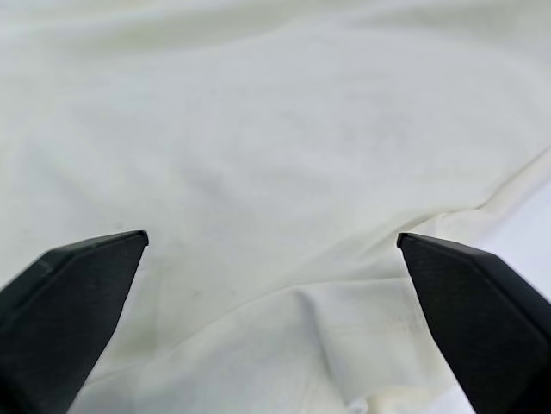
Input: What's the camera-distance offset of point column 504, row 222 beyond point column 228, row 392?
Output: Depth difference is 4.4 centimetres.
Input: Camera-to-point column 405, row 323 range?
Output: Estimated at 9.6 centimetres.
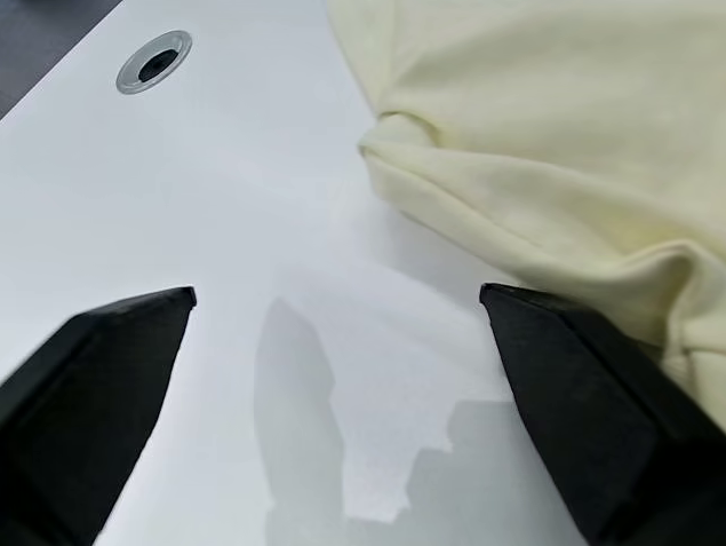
Input: What's the camera-distance offset of point column 192, row 58 beyond point column 444, row 488?
Output: Depth difference is 15.7 centimetres.
Input: Camera-to-point column 366, row 460 range?
Output: Estimated at 10.2 centimetres.
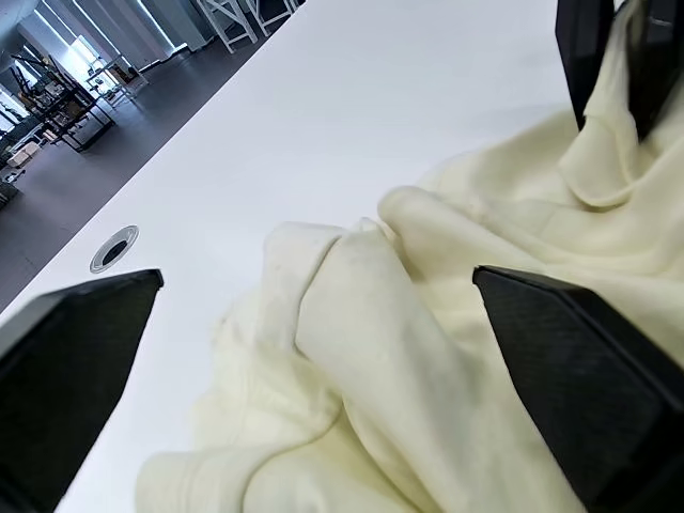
Input: What's the camera-distance offset of point column 273, row 331 beyond point column 522, row 477?
Output: Depth difference is 3.8 centimetres.
Input: Camera-to-point column 615, row 357 range?
Output: Estimated at 5.2 centimetres.
